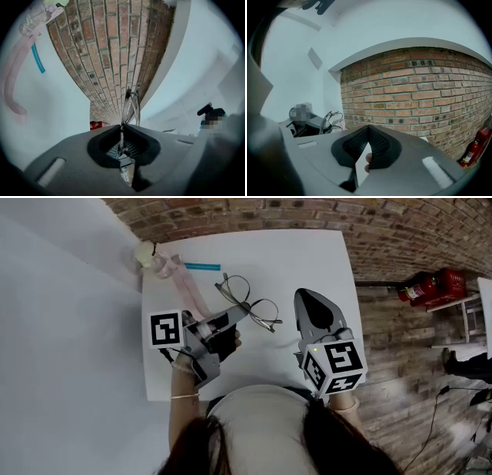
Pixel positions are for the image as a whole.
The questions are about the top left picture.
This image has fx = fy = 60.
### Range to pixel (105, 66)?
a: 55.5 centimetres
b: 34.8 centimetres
b

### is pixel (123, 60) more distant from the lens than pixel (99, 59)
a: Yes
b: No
a

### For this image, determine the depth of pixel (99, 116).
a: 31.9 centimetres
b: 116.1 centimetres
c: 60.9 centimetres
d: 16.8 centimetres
b

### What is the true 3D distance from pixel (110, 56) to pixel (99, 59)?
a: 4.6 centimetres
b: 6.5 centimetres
b

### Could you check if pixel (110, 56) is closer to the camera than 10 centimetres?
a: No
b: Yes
a

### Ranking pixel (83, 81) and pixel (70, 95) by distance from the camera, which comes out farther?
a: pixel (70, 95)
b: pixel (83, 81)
b

